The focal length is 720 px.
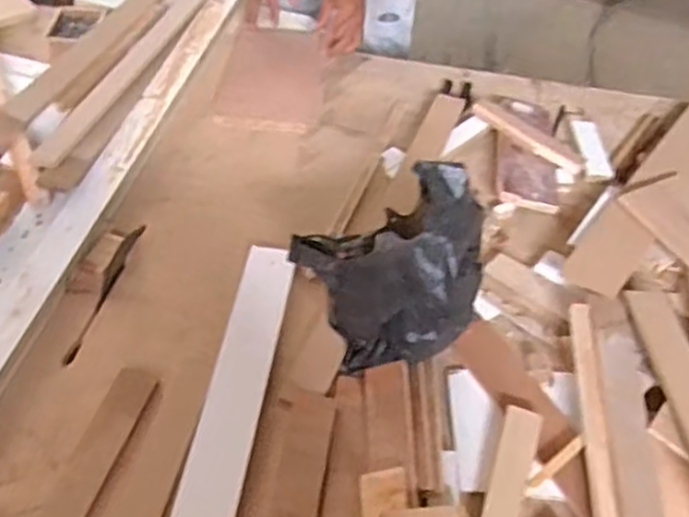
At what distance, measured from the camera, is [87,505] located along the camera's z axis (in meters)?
0.752

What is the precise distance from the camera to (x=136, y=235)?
1.005 m

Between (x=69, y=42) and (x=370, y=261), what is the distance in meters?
0.859

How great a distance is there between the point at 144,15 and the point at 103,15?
0.082 m

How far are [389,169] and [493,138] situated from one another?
7.07 inches

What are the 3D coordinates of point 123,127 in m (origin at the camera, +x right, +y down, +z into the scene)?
(-0.347, -0.205, 1.112)

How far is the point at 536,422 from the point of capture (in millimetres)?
799

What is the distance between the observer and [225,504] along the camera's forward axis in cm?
74.8

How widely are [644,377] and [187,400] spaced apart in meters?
0.525

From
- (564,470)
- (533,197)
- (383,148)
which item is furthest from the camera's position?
(383,148)

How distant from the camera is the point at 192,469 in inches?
30.57

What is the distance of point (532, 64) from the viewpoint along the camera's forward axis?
8.579 ft

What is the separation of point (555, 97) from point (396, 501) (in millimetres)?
789

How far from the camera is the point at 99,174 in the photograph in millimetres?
1046

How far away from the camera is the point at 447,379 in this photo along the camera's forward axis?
86.2 cm

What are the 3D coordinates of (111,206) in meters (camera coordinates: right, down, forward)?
(-0.336, -0.075, 1.020)

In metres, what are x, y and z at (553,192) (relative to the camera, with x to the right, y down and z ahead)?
(0.302, -0.095, 1.056)

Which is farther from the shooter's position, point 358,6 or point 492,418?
point 358,6

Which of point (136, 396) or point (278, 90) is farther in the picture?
point (278, 90)

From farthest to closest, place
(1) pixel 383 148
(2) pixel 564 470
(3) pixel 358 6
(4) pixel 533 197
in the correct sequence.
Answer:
(3) pixel 358 6 → (1) pixel 383 148 → (4) pixel 533 197 → (2) pixel 564 470

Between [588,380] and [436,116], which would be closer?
[588,380]

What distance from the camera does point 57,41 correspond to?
4.279 feet

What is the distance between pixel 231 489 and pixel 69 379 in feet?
0.818
